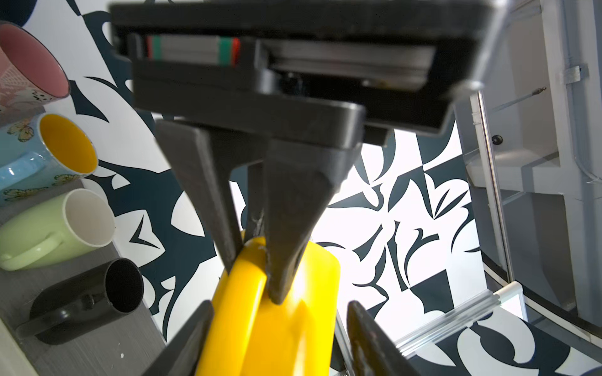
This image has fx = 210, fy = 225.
the blue butterfly mug ahead of fingertips along the tool axis	189 mm
EE-frame vertical error the blue butterfly mug	Up by 13 mm
the blue butterfly mug lateral displacement from the gripper axis	Left by 287 mm
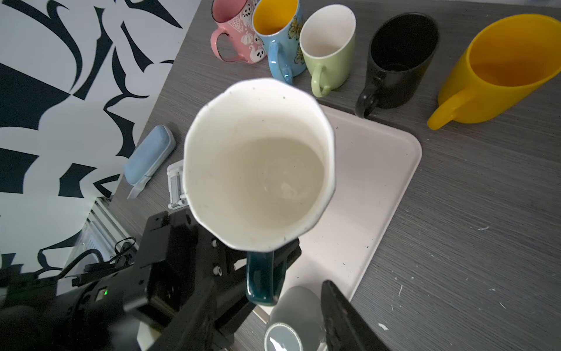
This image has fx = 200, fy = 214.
the pink ghost-print mug seen at x=248, y=46 ahead of fingertips along the tool axis	425 mm
EE-frame vertical error the blue butterfly mug seen at x=277, y=16	Up by 172 mm
the pink ghost-print mug seen at x=248, y=46 lateral displacement from the gripper axis	Left by 35 mm
